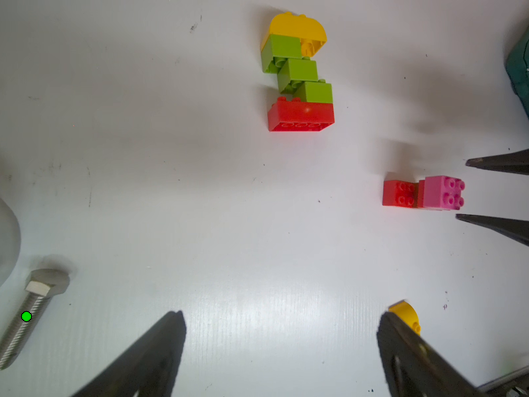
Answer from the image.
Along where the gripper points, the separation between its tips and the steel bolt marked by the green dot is 4 centimeters.
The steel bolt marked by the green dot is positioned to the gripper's left.
